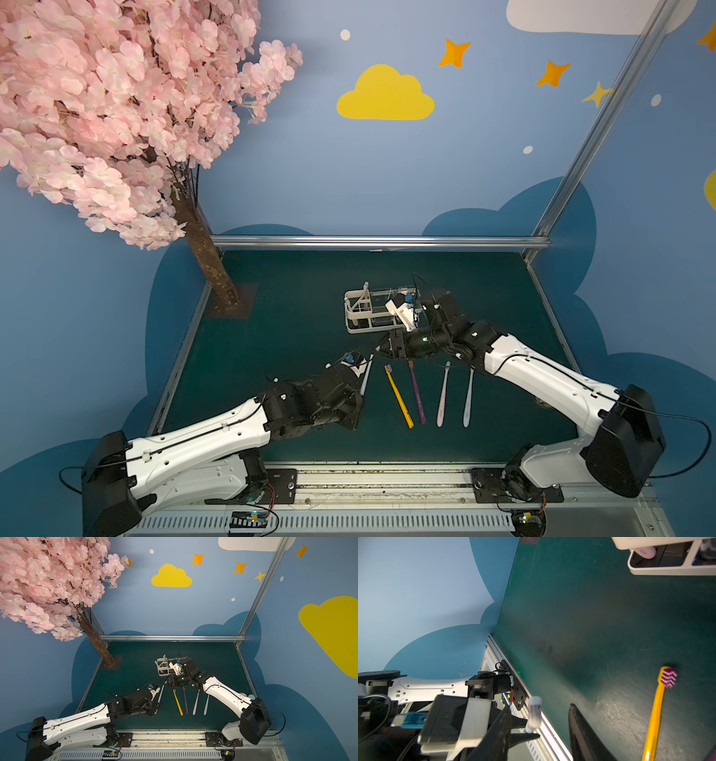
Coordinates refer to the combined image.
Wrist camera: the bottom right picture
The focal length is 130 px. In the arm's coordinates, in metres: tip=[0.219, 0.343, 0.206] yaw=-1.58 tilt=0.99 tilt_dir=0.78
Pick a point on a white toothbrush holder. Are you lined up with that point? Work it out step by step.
White toothbrush holder: pixel (667, 569)
Where the gripper would land if lowered vertically: (618, 685)
Offset right in the image ≈ 0.083 m
Offset up in the image ≈ 0.160 m
Image right, in the arm's axes = (cos(yaw), sin(yaw)) = (cos(-1.58), sin(-1.58)) = (-0.009, -1.000)
Image up, in the arm's axes = (-sin(yaw), cos(yaw)) = (1.000, -0.009)
Move = offset right · image right + offset up · image up = 0.083 · (-0.009, -1.000) + 0.160 · (1.000, -0.009) = (0.159, -0.084) m
New position = tip + move = (0.219, 0.343) + (0.159, -0.084) = (0.378, 0.259) m
Length of the move = √(0.159² + (-0.084)²) = 0.180 m
Lined up (within 0.02 m)? 0.180 ≥ 0.02, so no
